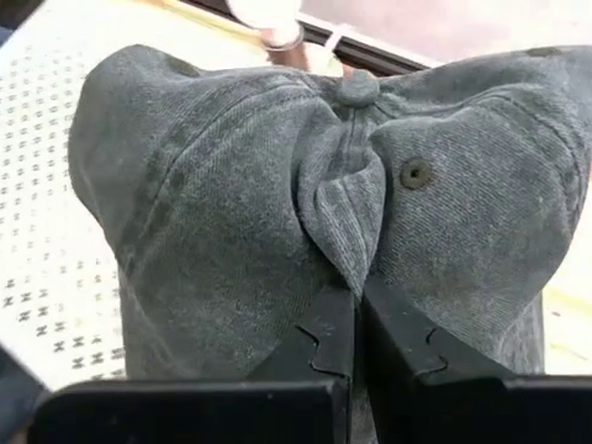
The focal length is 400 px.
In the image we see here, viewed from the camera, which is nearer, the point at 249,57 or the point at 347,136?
the point at 347,136

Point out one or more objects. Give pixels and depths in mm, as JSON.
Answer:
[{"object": "grey-green hat", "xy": [338, 185], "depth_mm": 107}]

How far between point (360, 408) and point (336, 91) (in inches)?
3.56

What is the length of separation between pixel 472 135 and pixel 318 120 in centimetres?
4.5

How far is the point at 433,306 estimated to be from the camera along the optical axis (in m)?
0.106

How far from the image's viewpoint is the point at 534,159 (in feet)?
0.349

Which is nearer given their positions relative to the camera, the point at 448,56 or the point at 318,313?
the point at 318,313

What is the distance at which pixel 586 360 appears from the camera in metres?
0.294

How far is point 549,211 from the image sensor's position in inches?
4.21

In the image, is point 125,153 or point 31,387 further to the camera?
point 31,387

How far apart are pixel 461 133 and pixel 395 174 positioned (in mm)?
22

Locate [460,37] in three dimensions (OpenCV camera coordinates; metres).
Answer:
(0.177, -0.198, 0.418)

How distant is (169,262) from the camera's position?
11.7 centimetres

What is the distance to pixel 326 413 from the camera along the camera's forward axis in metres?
0.035

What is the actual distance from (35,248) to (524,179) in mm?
269

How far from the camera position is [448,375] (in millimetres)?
56

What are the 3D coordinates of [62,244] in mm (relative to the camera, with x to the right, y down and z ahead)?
(-142, 14, 251)

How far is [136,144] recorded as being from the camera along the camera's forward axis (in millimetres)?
122
